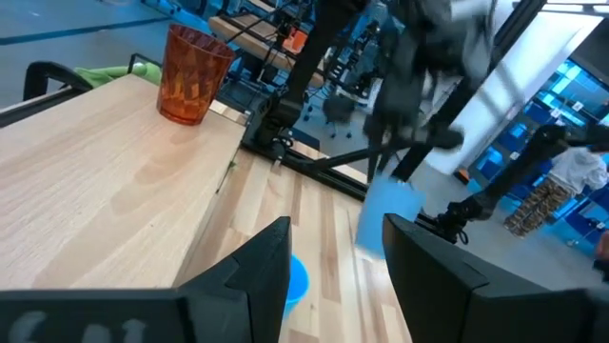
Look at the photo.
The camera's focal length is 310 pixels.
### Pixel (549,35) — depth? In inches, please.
183.5 inches

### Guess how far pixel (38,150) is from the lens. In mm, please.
280 millimetres

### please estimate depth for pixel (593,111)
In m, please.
4.844 metres

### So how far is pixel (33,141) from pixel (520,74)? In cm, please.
616.8 centimetres

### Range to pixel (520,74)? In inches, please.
195.0 inches

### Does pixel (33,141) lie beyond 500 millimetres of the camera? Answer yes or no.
no

